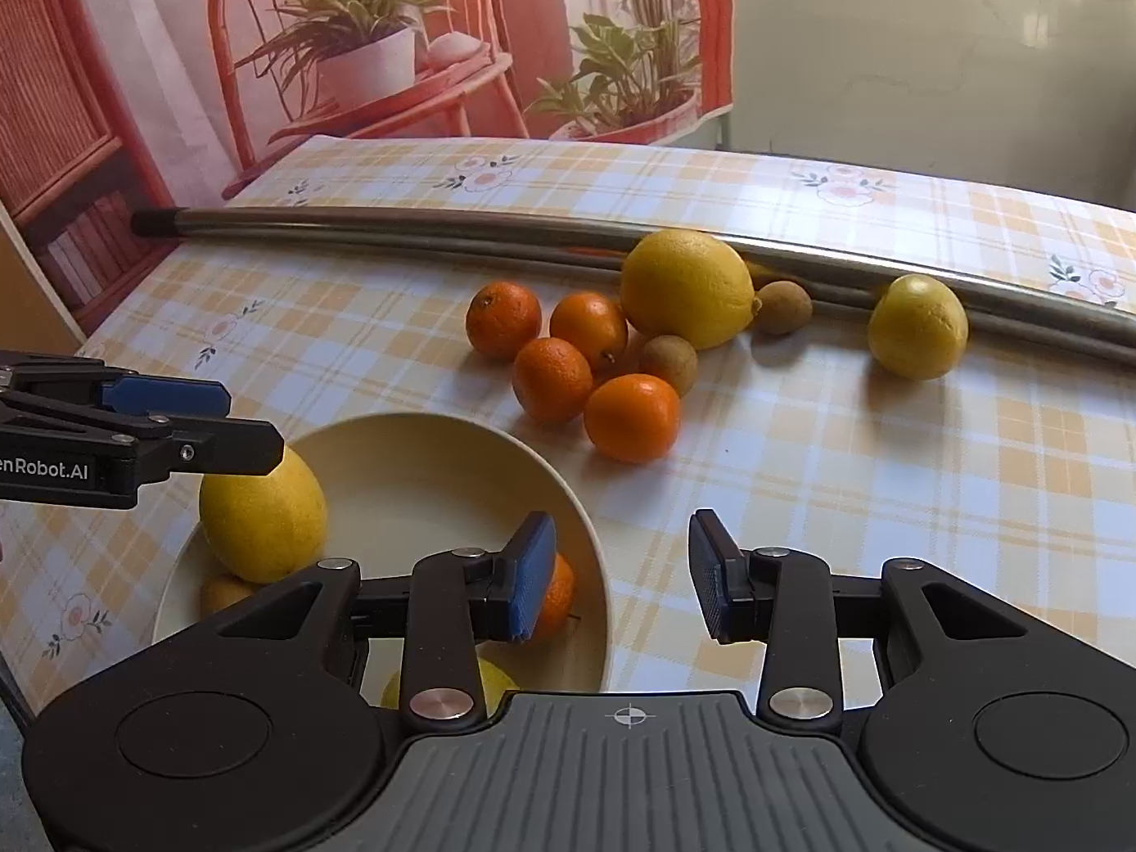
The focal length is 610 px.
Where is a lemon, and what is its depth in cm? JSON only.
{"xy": [266, 524], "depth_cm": 19.6}
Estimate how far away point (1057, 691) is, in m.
0.05
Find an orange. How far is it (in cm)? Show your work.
Position in the image: (630, 416)
Edge pixels: (584, 418), (679, 418)
Size in pixels = 679 - 584 = 95 px
Real size ≈ 3.8 cm
Distance = focal length × real size / size in pixels = 610 × 3.8 / 95 = 24.4 cm
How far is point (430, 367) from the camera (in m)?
0.31
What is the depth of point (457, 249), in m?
0.36
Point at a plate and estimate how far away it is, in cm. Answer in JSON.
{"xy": [412, 487], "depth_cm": 25.0}
